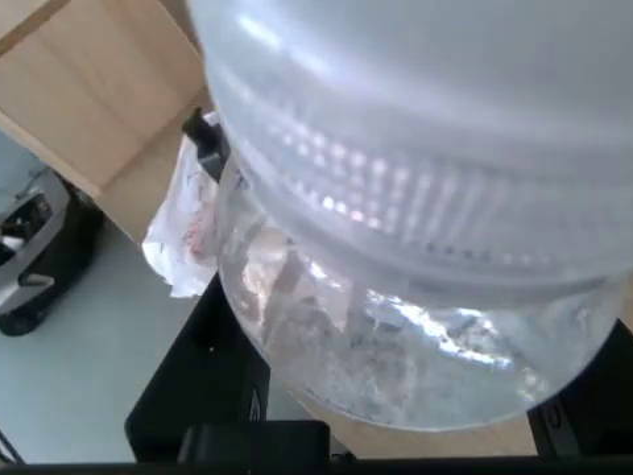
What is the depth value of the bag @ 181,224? approximately 58.8 centimetres
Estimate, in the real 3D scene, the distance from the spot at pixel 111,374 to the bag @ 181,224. approximately 114.7 centimetres
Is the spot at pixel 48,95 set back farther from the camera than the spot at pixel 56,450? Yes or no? no
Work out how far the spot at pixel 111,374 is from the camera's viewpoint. approximately 149.6 centimetres
